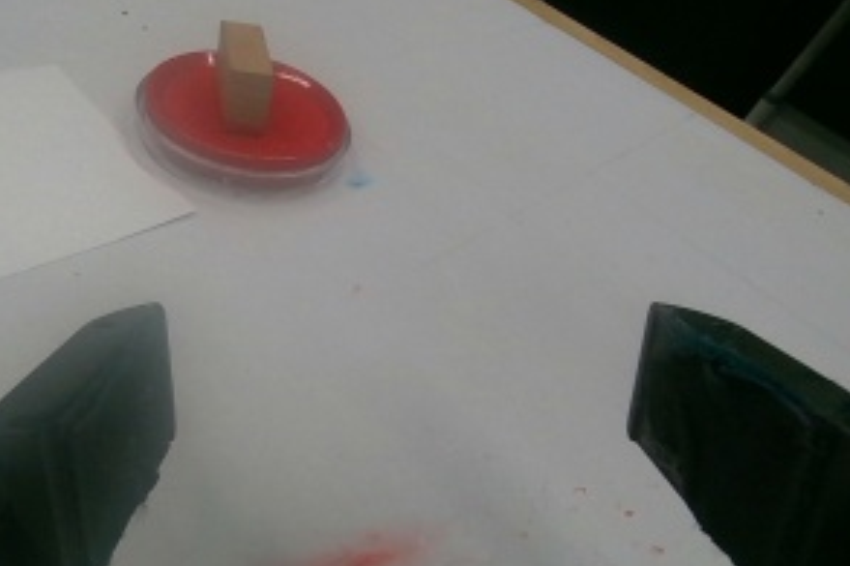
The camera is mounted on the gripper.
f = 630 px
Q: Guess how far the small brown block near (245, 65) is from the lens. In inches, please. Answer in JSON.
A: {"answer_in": 8.2}
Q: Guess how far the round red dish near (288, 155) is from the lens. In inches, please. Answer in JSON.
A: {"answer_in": 8.7}
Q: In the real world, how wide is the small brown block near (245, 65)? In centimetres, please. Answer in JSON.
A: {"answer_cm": 1.9}
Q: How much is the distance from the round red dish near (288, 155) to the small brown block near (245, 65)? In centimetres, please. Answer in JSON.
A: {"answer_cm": 3.2}
